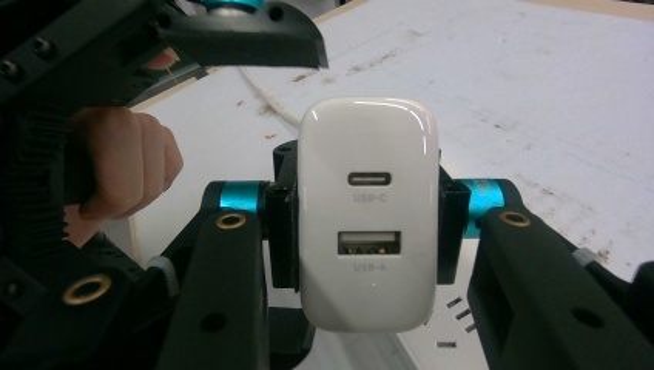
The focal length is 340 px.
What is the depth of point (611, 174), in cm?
21.3
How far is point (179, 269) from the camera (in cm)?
7.6
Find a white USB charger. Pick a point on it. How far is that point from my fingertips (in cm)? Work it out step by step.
Where the fingertips would meet: at (353, 204), depth ≈ 11.2 cm
White USB charger: at (366, 211), depth ≈ 8.3 cm
Forward = object depth - fingertip depth = 8.3 - 11.2 = -2.9 cm
Right of the fingertips ≈ 0.1 cm
Down from the fingertips ≈ 0.0 cm
Straight-line distance = sqrt(forward^2 + right^2 + down^2) = sqrt((-2.9)^2 + 0.1^2 + 0.0^2) = 2.9 cm
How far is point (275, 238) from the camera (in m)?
0.09
